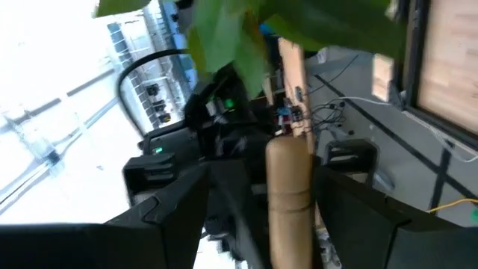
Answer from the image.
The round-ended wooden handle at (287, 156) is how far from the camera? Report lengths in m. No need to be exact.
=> roughly 0.09 metres
